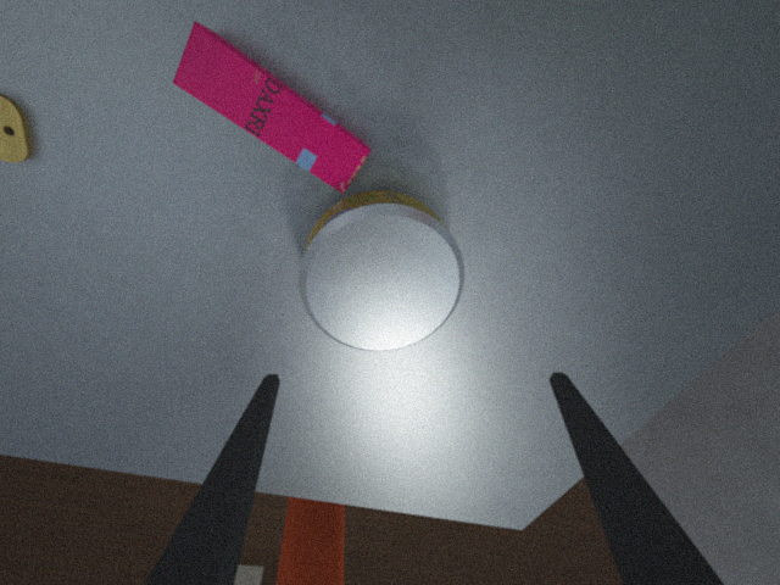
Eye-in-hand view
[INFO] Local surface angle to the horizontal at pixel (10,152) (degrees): 0
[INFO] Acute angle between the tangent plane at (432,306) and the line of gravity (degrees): 90
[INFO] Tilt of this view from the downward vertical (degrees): 30
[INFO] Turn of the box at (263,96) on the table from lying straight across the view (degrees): 35
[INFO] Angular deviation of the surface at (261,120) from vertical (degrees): 90
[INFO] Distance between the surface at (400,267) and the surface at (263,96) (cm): 9
